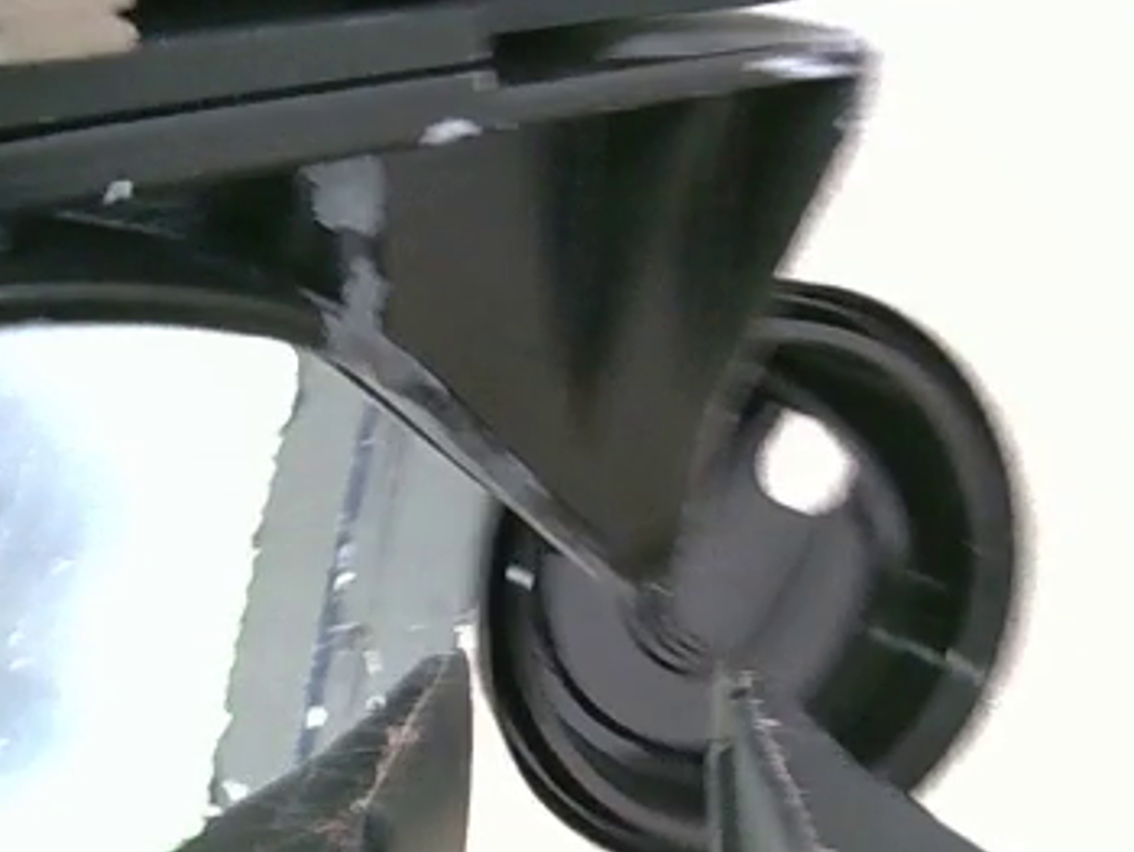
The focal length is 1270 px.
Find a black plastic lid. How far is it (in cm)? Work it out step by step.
Location: (863, 594)
Edges: (539, 795), (986, 421)
Size in pixels = √((986 − 539)² + (795 − 421)²) = 583 px
Real size ≈ 8.2 cm
Depth = focal length × real size / size in pixels = 1270 × 8.2 / 583 = 17.9 cm
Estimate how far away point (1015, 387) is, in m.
0.381
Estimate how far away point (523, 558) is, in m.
0.176
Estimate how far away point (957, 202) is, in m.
0.400
